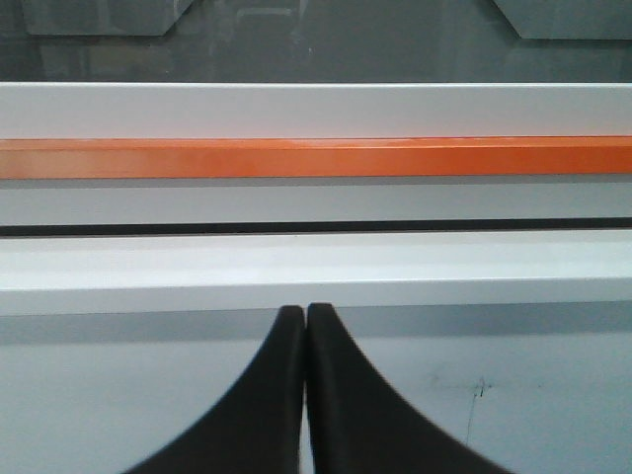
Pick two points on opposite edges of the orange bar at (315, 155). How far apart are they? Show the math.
Physical size ≈ 2.5 cm
Edge pixels: (315, 139), (316, 175)
Apparent size = sqrt((316 - 315)^2 + (175 - 139)^2) = 36 px
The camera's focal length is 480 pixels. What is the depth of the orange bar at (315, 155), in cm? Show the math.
Depth = focal length * physical size / apparent size = 480 * 2.5 / 36 = 33.3 cm
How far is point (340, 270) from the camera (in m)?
0.319
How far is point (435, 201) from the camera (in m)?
0.358
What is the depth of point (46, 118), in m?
0.322
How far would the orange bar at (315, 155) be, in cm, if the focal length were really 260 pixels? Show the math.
Depth = focal length * physical size / apparent size = 260 * 2.5 / 36 = 18.1 cm
